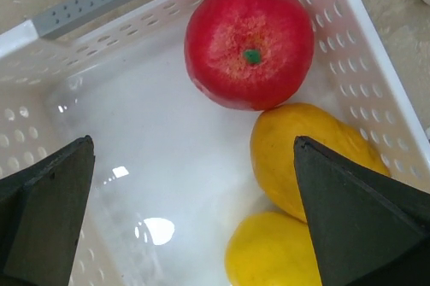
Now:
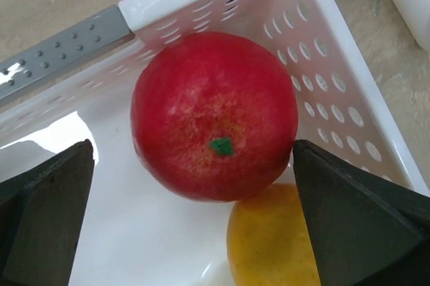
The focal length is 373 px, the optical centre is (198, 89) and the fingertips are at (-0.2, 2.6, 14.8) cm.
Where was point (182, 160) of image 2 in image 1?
[222, 65]
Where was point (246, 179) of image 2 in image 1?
[269, 83]
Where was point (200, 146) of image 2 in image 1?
[236, 56]
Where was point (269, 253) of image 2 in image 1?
[281, 146]
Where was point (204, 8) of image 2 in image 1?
out of view
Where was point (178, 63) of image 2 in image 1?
out of view
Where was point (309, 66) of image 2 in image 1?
[320, 4]
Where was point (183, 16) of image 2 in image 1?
out of view
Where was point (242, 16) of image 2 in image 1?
out of view
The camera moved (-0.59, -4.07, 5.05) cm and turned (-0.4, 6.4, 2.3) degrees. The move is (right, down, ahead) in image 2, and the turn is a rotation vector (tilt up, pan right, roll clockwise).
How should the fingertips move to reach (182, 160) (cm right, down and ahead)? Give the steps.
Match in image 1: (222, 65)
Lens distortion: small
Without the rotation = (222, 65) rotated by (0.4, -6.4, -2.3) degrees = (179, 62)
Shift in y = 62 − 160 = -98 px
Pixels from centre = 62 − 89 = -27 px
Depth = (focal length × move down − pixels from centre × move ahead) / shift = (373 × (-4.07) − (-27) × 5.05) / (-98) = (-1518.11 − (-136.35)) / (-98) = -1381.76 / (-98) = 14.1 cm
Right of the camera = (x − centre x) × depth / focal length = (182 − 198) × 14.1 / 373 = -0.6 cm
Down from the camera = (y − centre y) × depth / focal length = (160 − 89) × 14.1 / 373 = 2.7 cm
From the fingertips = (right, down, depth) − fingertips = (-0.6, 2.7, 14.1) − (-0.2, 2.6, 14.8) = (-0.4, 0.1, -0.7) cm
If I closed now, would that point be between the fingertips? yes
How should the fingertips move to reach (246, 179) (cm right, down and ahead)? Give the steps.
Match in image 1: (269, 83)
Lens distortion: small
Without the rotation = (269, 83) rotated by (0.4, -6.4, -2.3) degrees = (226, 79)
Shift in y = 79 − 179 = -100 px
Pixels from centre = 79 − 89 = -10 px
Depth = (focal length × move down − pixels from centre × move ahead) / shift = (373 × (-4.07) − (-10) × 5.05) / (-100) = (-1518.11 − (-50.5)) / (-100) = -1467.61 / (-100) = 14.7 cm
Right of the camera = (x − centre x) × depth / focal length = (246 − 198) × 14.7 / 373 = 1.9 cm
Down from the camera = (y − centre y) × depth / focal length = (179 − 89) × 14.7 / 373 = 3.5 cm
From the fingertips = (right, down, depth) − fingertips = (1.9, 3.5, 14.7) − (-0.2, 2.6, 14.8) = (2.1, 0.9, -0.1) cm
If I closed now, would that point be between the fingertips? maybe
